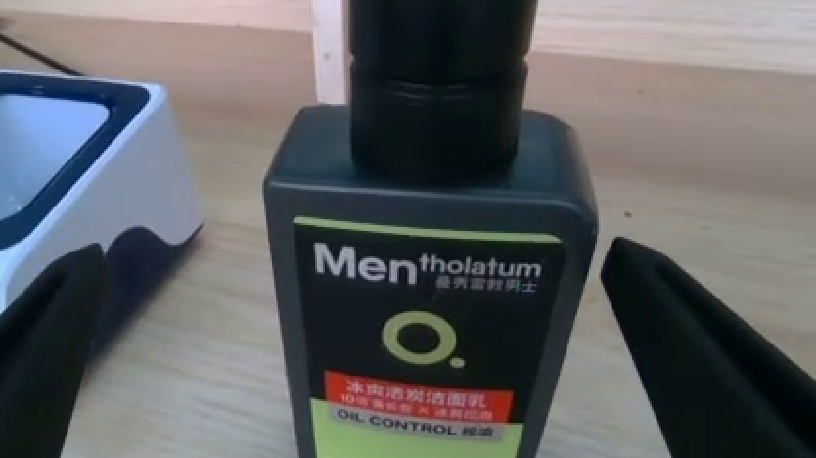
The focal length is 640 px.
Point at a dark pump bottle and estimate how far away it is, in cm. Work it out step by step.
Position in the image: (429, 194)
Edges: (269, 171), (595, 235)
Size in pixels = √((595 − 269)² + (235 − 171)²) = 332 px
Physical size ≈ 6.1 cm
Depth = focal length × physical size / size in pixels = 640 × 6.1 / 332 = 11.8 cm
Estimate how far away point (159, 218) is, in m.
0.239
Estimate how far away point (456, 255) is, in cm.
12.0
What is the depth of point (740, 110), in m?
0.326
